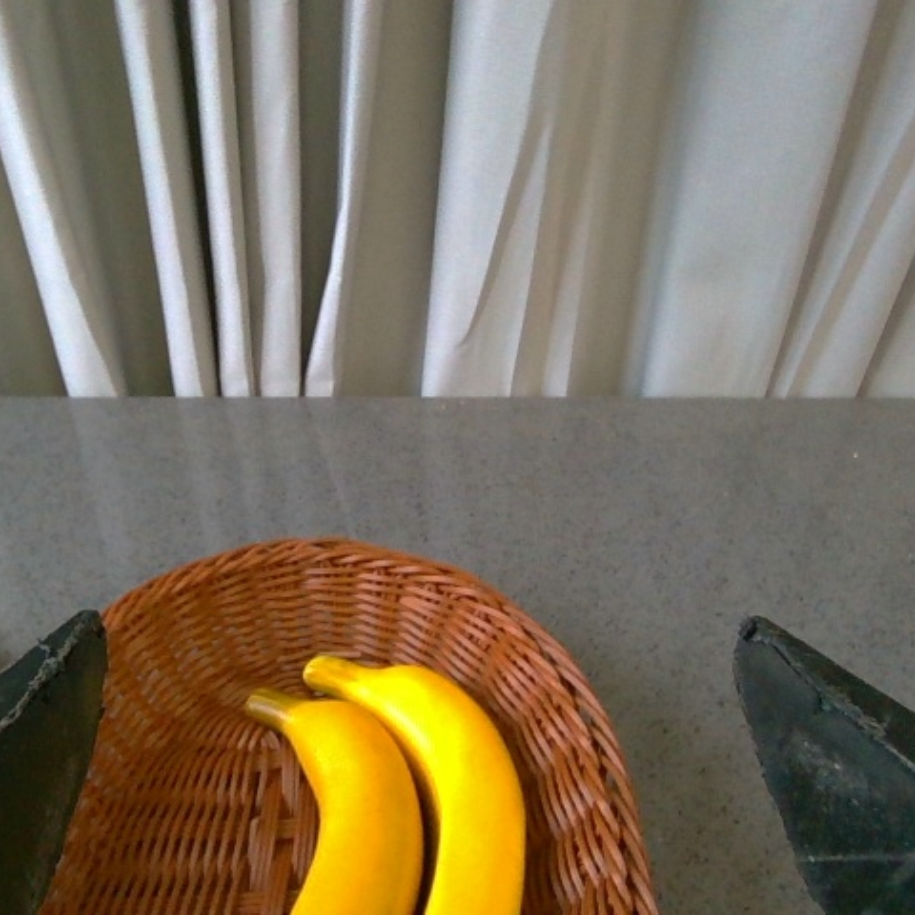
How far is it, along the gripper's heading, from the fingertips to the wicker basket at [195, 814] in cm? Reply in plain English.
In the gripper's forward direction, the gap from the tips to the wicker basket at [195, 814] measures 12.8 cm.
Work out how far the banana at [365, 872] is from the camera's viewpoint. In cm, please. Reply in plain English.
The camera sees the banana at [365, 872] at a depth of 25.3 cm.
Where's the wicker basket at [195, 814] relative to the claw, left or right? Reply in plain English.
The wicker basket at [195, 814] is positioned to the gripper's left.
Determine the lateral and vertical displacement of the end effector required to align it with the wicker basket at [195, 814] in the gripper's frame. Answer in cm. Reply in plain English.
To center the wicker basket at [195, 814] on the tool axis, the gripper moves 7.8 cm left and 22.0 cm down.
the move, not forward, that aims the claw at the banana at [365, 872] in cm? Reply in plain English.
In its own frame, the gripper should go toward the banana at [365, 872] by 0.6 cm left and 17.5 cm down.
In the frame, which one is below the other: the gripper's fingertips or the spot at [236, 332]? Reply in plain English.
In the frame, the gripper's fingertips are below the spot at [236, 332].
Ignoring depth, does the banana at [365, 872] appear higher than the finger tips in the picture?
No.
